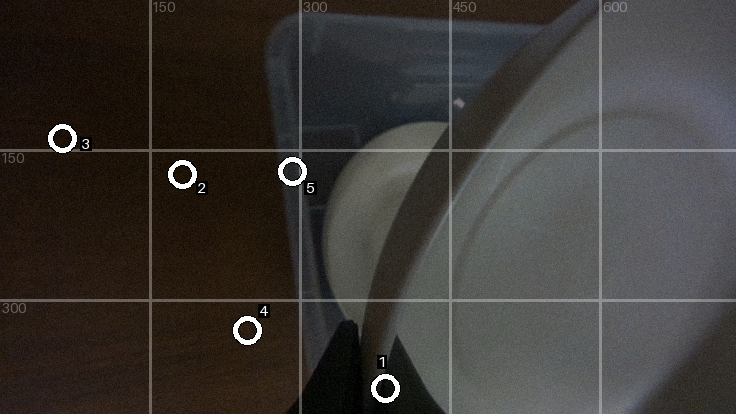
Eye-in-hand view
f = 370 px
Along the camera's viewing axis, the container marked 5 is 196 millimetres out.
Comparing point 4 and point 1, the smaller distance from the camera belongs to point 1.
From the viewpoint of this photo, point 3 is 287 millimetres away.
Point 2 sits 307 millimetres from the camera.
